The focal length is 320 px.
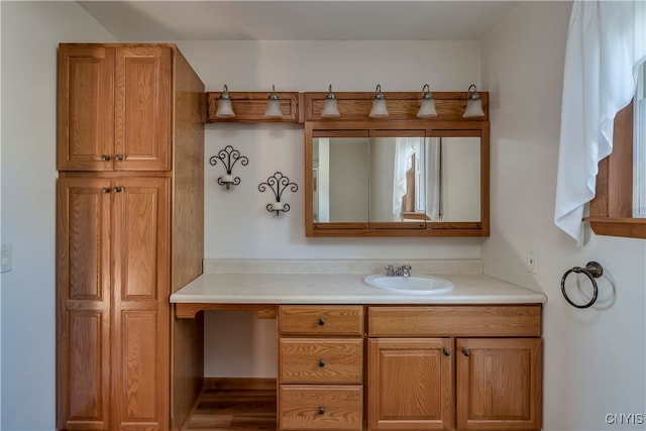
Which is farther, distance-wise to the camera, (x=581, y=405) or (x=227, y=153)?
(x=227, y=153)

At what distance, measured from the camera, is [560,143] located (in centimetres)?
139

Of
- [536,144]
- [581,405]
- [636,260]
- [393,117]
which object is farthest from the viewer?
[393,117]

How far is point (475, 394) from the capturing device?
167cm

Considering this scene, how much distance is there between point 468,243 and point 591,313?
0.94 metres

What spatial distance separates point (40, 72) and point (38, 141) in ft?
1.15

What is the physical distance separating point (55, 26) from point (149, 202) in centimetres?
105

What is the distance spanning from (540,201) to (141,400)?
237 cm

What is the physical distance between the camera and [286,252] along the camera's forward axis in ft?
7.48

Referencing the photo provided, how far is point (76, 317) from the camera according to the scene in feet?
5.55

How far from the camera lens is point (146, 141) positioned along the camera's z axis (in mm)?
1688

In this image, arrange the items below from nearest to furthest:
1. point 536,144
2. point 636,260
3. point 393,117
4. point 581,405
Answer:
1. point 636,260
2. point 581,405
3. point 536,144
4. point 393,117

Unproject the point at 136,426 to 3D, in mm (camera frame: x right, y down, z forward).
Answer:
(-992, 1124, 1685)

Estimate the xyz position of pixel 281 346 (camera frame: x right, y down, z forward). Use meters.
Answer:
(-0.22, 0.69, 1.67)

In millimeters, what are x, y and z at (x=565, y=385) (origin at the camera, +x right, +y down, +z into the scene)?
(1177, 822, 1533)

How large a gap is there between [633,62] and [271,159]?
1.88 meters

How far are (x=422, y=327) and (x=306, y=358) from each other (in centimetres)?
63

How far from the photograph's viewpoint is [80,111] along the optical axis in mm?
1685

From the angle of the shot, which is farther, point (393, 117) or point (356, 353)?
point (393, 117)

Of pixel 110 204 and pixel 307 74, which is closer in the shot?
pixel 110 204

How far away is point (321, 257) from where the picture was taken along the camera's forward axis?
7.48 feet

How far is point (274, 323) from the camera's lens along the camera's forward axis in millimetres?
2324

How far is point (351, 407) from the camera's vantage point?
1.66 meters
